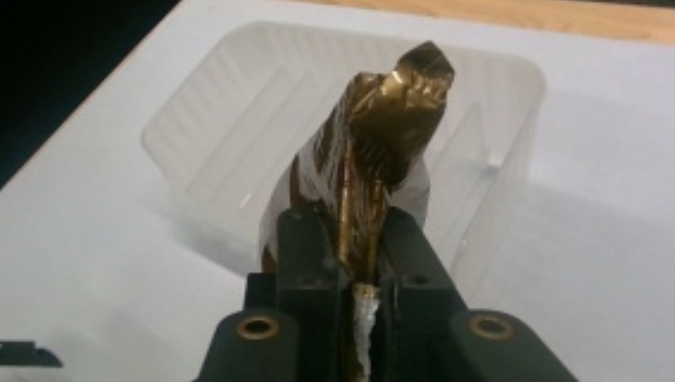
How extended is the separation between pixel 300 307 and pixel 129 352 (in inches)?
13.00

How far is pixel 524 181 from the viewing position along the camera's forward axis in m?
0.330

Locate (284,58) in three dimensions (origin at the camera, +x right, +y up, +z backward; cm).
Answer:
(-4.1, 10.0, -39.4)

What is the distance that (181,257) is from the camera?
1.290ft

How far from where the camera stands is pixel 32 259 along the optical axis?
0.440 meters

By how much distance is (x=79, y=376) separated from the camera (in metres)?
0.357

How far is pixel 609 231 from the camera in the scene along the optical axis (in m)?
0.313

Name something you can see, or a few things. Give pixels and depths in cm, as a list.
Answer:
- packet (381, 145): 9.2 cm
- tub (234, 119): 40.3 cm

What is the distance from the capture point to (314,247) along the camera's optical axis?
8.9 centimetres

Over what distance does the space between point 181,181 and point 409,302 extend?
0.324 m

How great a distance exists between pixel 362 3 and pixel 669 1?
1.060 metres

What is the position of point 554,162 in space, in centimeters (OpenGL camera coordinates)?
(14.1, 1.8, -35.1)

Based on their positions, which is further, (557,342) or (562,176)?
(562,176)

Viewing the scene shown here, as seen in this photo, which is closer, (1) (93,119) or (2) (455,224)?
(2) (455,224)

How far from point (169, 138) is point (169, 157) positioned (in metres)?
0.014

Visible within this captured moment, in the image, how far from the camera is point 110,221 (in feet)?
1.441

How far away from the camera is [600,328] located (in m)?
0.284

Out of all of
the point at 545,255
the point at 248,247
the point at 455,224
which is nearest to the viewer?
the point at 545,255
